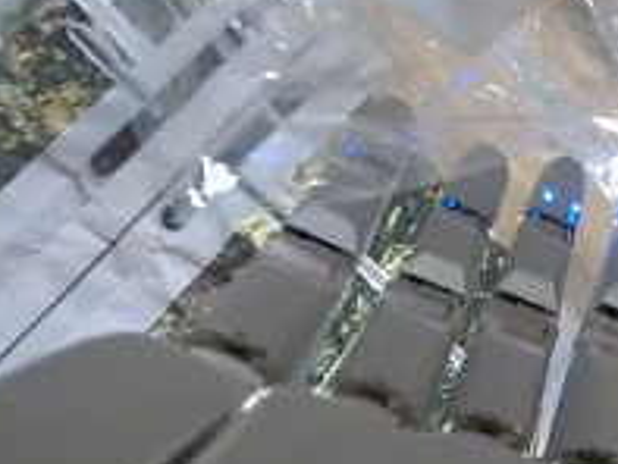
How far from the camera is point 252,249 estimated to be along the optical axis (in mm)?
507

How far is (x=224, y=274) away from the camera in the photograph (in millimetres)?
506

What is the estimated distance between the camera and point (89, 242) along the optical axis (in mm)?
486

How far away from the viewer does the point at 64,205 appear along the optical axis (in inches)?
18.91

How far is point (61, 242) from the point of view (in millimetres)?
483

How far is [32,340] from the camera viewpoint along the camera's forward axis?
0.489 meters

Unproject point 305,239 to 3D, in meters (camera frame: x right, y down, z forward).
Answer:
(0.000, 0.001, 0.117)

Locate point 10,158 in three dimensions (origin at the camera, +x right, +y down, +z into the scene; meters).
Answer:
(-0.148, -0.036, 0.472)

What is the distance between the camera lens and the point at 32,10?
0.464 meters

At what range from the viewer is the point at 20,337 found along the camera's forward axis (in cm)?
48.7

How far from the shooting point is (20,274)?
0.482 metres
